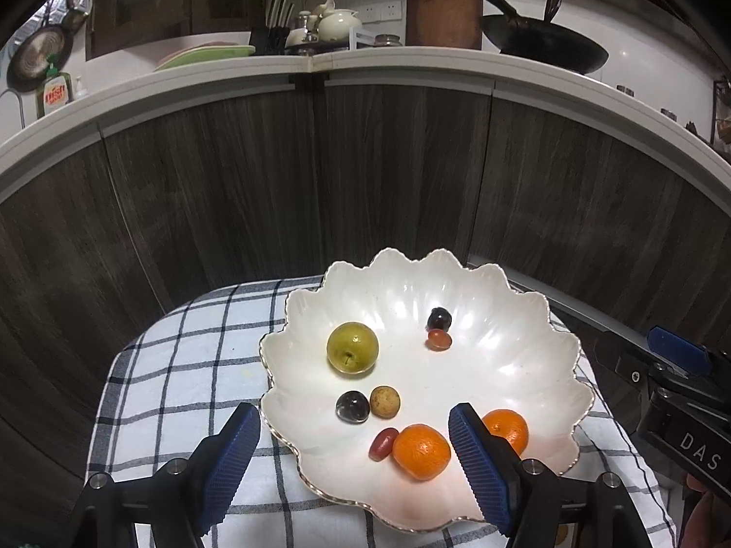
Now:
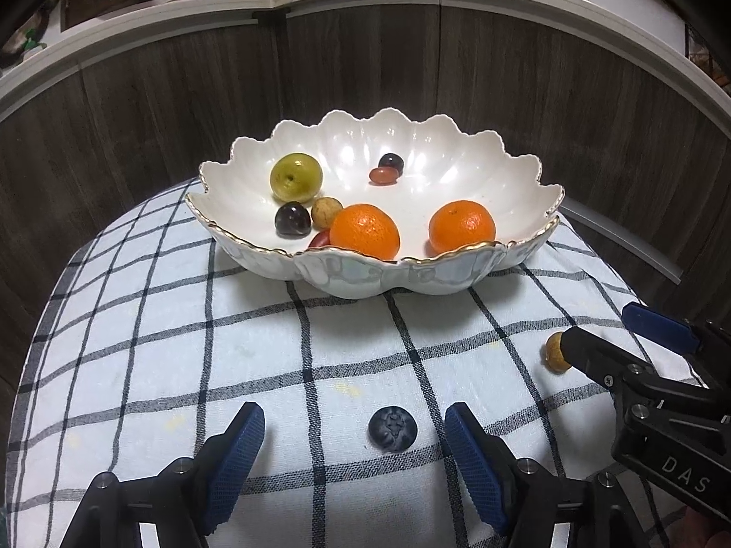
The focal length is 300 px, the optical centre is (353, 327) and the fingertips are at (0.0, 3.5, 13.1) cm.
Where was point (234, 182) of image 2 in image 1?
[291, 348]
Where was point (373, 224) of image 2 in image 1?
[431, 448]
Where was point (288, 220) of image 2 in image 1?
[349, 410]
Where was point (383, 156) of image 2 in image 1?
[432, 312]
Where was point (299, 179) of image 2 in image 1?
[357, 358]
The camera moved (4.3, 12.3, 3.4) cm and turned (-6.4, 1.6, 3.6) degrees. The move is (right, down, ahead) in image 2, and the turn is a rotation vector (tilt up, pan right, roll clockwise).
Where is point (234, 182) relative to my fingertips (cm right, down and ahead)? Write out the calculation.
Match in image 1: (291, 348)
Lens distortion: too large to triangulate
Depth by eye ≈ 22.5 cm
Right of the camera ≈ -10.4 cm
Down from the camera ≈ -12.7 cm
Offset = (right, down, depth) − fingertips = (-10.4, -12.7, 22.5) − (0.0, 3.5, 13.1) = (-10.4, -16.2, 9.4) cm
If I closed now, would that point be between the fingertips? no
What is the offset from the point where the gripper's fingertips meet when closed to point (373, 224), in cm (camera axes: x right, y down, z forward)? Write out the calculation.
Match in image 1: (431, 448)
Lens distortion: too large to triangulate
Depth by eye ≈ 16.8 cm
Right of the camera ≈ 1.2 cm
Down from the camera ≈ -6.1 cm
Offset = (right, down, depth) − fingertips = (1.2, -6.1, 16.8) − (0.0, 3.5, 13.1) = (1.2, -9.6, 3.7) cm
If I closed now, would that point be between the fingertips? no
